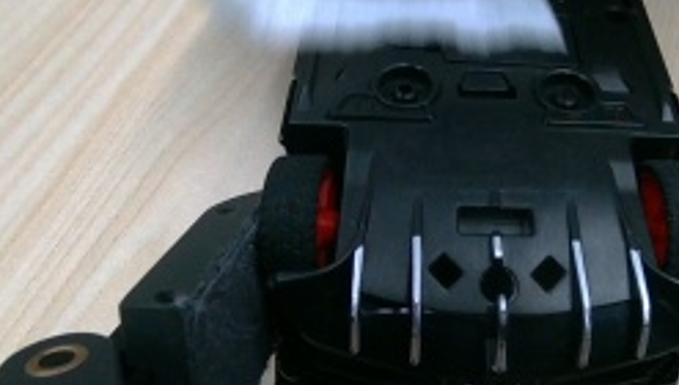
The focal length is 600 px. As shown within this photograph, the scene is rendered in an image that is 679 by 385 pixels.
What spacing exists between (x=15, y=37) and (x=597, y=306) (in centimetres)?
17.1

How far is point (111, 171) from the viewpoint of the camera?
0.15 meters

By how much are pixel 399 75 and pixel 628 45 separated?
37 mm

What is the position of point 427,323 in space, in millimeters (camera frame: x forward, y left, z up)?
(71, -11, -16)

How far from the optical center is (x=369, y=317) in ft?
0.24

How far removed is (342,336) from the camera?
0.252ft

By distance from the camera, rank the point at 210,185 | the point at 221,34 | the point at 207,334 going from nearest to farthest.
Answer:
the point at 207,334, the point at 210,185, the point at 221,34

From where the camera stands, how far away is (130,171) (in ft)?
0.49

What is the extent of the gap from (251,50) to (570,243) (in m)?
0.11

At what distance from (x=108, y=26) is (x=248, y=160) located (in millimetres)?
63

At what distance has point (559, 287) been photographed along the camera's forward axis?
0.229ft

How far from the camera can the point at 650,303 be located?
2.74 inches

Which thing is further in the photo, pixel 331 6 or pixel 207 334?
pixel 331 6

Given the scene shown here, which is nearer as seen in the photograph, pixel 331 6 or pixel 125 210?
pixel 331 6

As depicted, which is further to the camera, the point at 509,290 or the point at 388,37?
the point at 388,37

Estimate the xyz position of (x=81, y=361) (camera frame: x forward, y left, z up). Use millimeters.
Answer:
(61, 24, -16)

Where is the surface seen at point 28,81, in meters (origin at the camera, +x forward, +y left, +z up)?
(0.168, 0.080, 0.029)

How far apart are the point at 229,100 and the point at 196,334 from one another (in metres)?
0.10

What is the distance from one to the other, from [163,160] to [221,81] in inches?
1.01

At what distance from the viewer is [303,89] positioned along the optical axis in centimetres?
9.4

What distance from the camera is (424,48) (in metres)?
0.10

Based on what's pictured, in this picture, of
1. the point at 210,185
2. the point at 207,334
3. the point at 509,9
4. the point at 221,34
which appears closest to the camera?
the point at 207,334

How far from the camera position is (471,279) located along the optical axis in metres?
0.07
